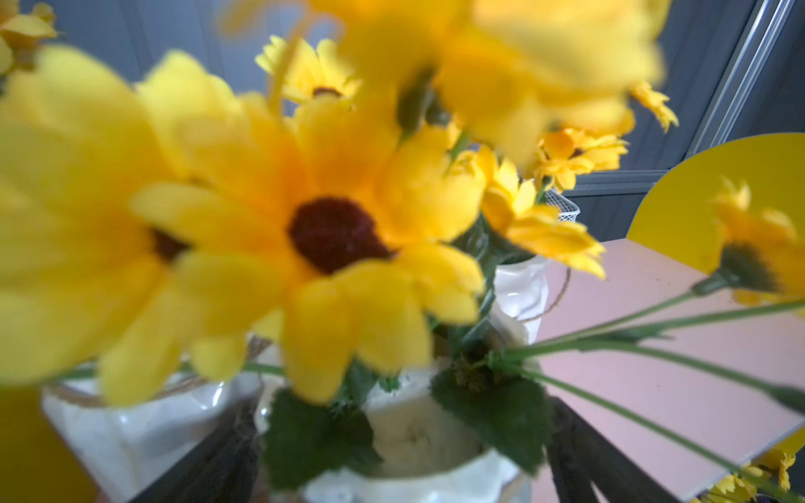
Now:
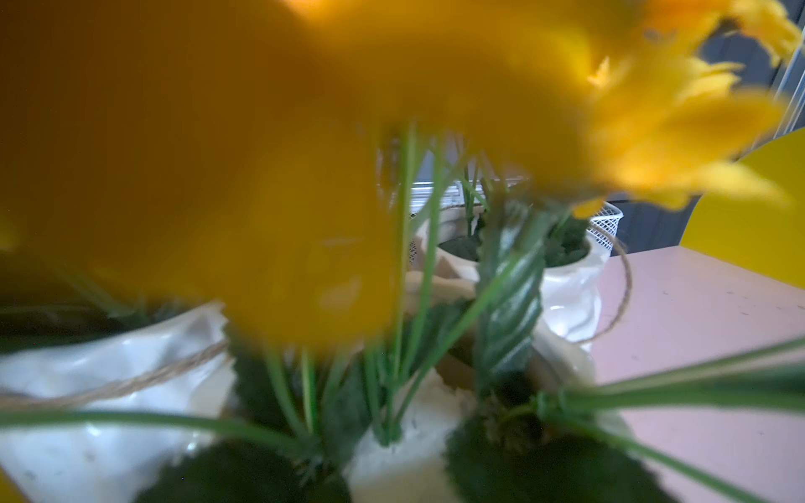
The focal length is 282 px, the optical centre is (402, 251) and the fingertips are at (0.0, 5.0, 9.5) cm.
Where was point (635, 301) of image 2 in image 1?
[576, 289]
